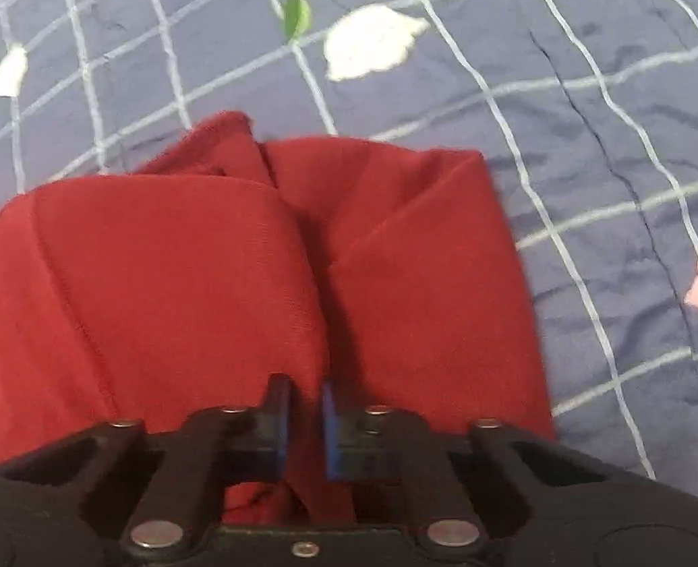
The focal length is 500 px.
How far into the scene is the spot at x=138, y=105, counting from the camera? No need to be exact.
Approx. 27 cm

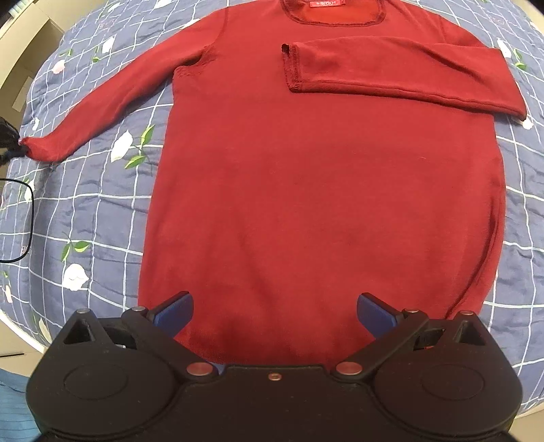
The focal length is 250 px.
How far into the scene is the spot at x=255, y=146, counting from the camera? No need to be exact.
Approx. 24 cm

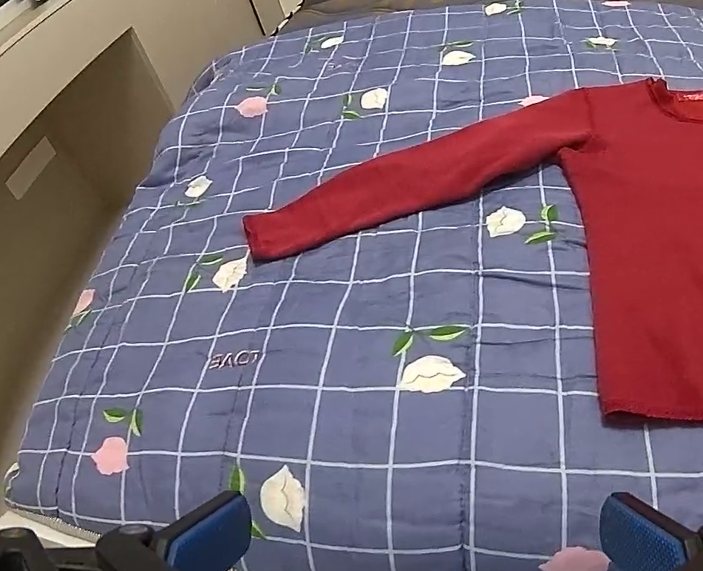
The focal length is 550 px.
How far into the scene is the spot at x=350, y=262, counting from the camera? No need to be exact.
Approx. 59 cm

